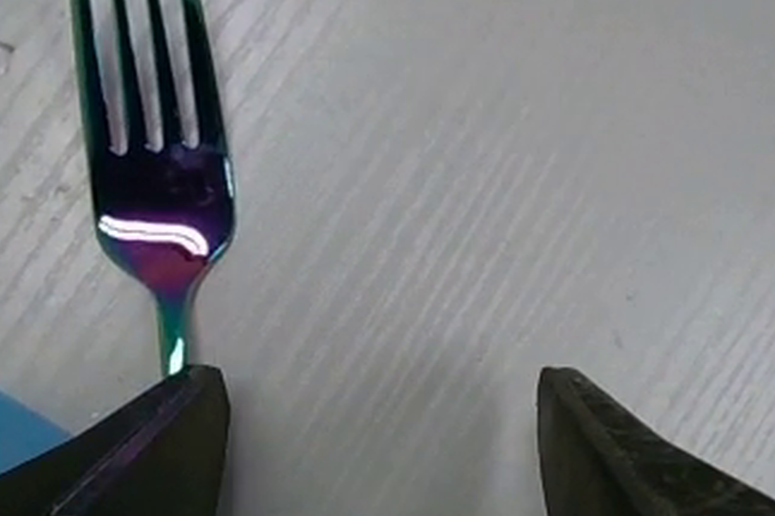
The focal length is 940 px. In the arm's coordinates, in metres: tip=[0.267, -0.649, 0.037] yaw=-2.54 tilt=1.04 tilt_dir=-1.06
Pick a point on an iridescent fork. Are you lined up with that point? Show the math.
Iridescent fork: at (147, 152)
Going straight down, the gripper lands at: (368, 387)
Gap right in the picture ≈ -0.038 m
Gap up in the picture ≈ 0.040 m
Picture right, in the arm's axes = (cos(yaw), sin(yaw)) = (cos(-2.54), sin(-2.54)) = (-0.824, -0.566)
Picture up, in the arm's axes = (-sin(yaw), cos(yaw)) = (0.566, -0.824)
Move = gap right * picture right + gap up * picture up = -0.038 * (-0.824, -0.566) + 0.040 * (0.566, -0.824) = (0.054, -0.011) m
Target = tip + move = (0.267, -0.649) + (0.054, -0.011) = (0.321, -0.660) m
Length of the move = sqrt(0.054^2 + (-0.011)^2) = 0.055 m
Lined up (within 0.02 m)? 0.055 >= 0.02, so no
